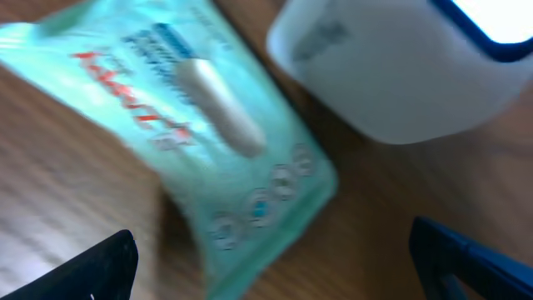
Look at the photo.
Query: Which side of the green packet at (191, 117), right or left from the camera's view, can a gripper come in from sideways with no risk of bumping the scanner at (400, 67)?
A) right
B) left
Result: B) left
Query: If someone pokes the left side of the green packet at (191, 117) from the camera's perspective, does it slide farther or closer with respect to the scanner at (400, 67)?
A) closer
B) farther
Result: A) closer
